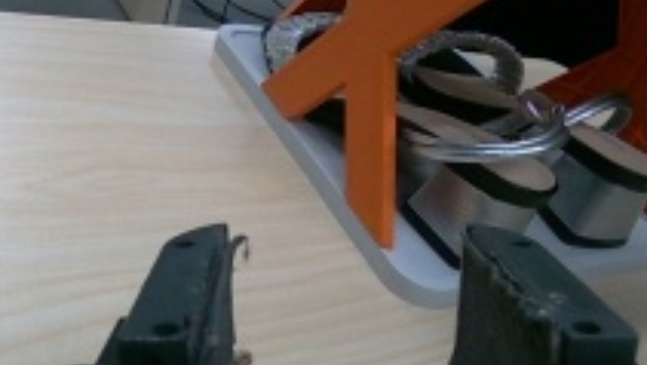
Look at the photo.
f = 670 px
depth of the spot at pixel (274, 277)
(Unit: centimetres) approximately 29.3 cm
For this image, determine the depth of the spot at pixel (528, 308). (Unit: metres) approximately 0.080 m
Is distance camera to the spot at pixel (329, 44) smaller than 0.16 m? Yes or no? no
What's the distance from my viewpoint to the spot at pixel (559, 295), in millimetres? approximately 81 mm
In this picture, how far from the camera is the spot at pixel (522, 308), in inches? approximately 3.2 in
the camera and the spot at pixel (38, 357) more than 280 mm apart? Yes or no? no
